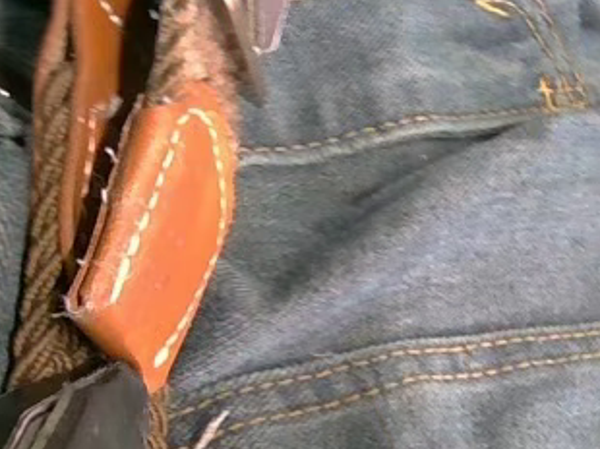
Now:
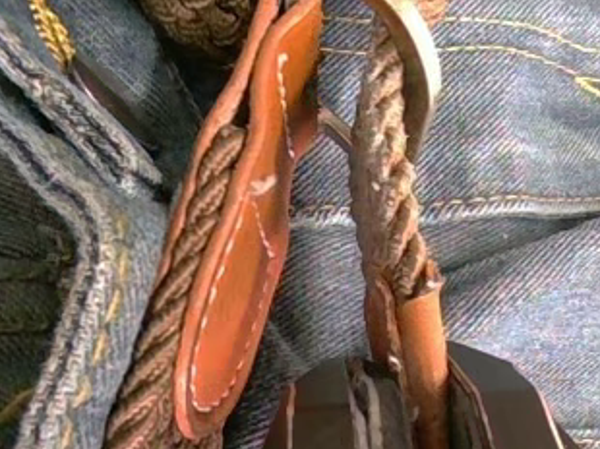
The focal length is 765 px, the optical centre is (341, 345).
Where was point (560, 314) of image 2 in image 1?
[488, 221]
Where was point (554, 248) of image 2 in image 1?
[468, 159]
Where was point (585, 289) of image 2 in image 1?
[508, 193]
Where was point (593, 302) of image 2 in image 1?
[519, 206]
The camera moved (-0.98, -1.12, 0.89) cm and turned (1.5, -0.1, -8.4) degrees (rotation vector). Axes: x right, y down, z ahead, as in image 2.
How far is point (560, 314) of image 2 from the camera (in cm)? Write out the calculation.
In image 1: (488, 221)
Lens distortion: small
Without the rotation = (488, 221) rotated by (-1.5, 0.1, 8.4) degrees = (504, 264)
Parallax in x = 504 - 560 = -56 px
Pixels from centre = 504 - 341 = 163 px
Depth = (focal length · move right - pixels from centre · move ahead) / parallax = (765 · (-0.98) - 163 · 0.89) / (-56) = (-749.7 - 145.07) / (-56) = -894.77 / (-56) = 16.0 cm
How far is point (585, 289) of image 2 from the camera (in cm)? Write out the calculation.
In image 1: (508, 193)
Lens distortion: small
Without the rotation = (508, 193) rotated by (-1.5, 0.1, 8.4) degrees = (528, 240)
Parallax in x = 528 - 585 = -57 px
Pixels from centre = 528 - 341 = 187 px
Depth = (focal length · move right - pixels from centre · move ahead) / parallax = (765 · (-0.98) - 187 · 0.89) / (-57) = (-749.7 - 166.43) / (-57) = -916.13 / (-57) = 16.1 cm
